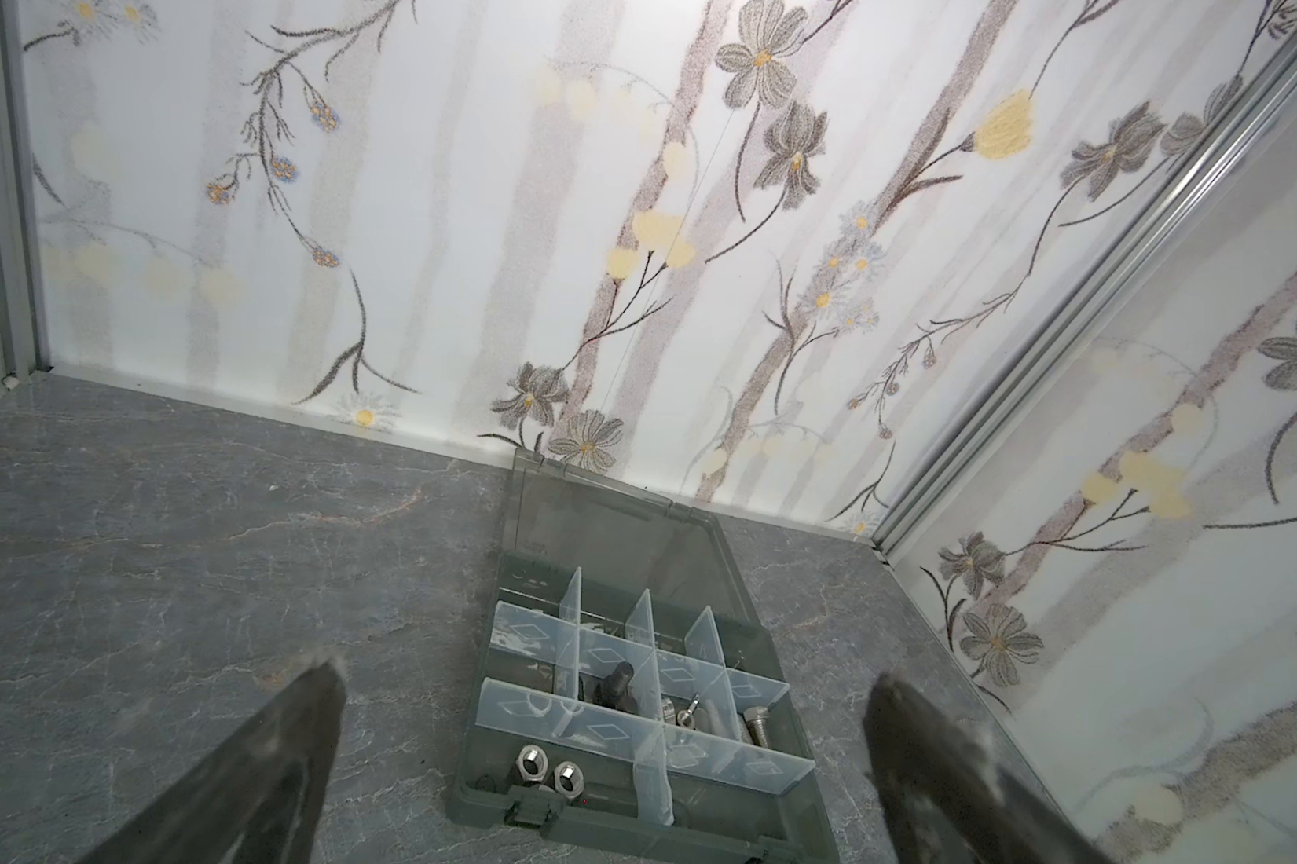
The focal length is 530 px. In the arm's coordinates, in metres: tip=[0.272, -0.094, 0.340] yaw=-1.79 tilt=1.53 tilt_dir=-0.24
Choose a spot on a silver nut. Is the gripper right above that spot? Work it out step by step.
Silver nut: pixel (530, 758)
Going straight down, the gripper lands: below the image
Gap right in the image ≈ 0.090 m
Gap up in the image ≈ 0.168 m
Image right, in the arm's axes = (cos(yaw), sin(yaw)) = (cos(-1.79), sin(-1.79)) = (-0.217, -0.976)
Image up, in the arm's axes = (-sin(yaw), cos(yaw)) = (0.976, -0.217)
Move = gap right · image right + gap up · image up = 0.090 · (-0.217, -0.976) + 0.168 · (0.976, -0.217) = (0.144, -0.124) m
Goal = tip + move = (0.272, -0.094) + (0.144, -0.124) = (0.416, -0.218) m
Distance to move = √(0.144² + (-0.124)²) = 0.190 m
Lined up (within 0.02 m)? 0.190 ≥ 0.02, so no
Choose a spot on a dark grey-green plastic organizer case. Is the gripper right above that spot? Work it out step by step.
Dark grey-green plastic organizer case: pixel (577, 584)
Going straight down, the gripper lands: below the image
Gap right in the image ≈ 0.103 m
Gap up in the image ≈ 0.289 m
Image right, in the arm's axes = (cos(yaw), sin(yaw)) = (cos(-1.79), sin(-1.79)) = (-0.217, -0.976)
Image up, in the arm's axes = (-sin(yaw), cos(yaw)) = (0.976, -0.217)
Move = gap right · image right + gap up · image up = 0.103 · (-0.217, -0.976) + 0.289 · (0.976, -0.217) = (0.260, -0.163) m
Goal = tip + move = (0.272, -0.094) + (0.260, -0.163) = (0.532, -0.257) m
Distance to move = √(0.260² + (-0.163)²) = 0.307 m
Lined up (within 0.02 m)? 0.307 ≥ 0.02, so no
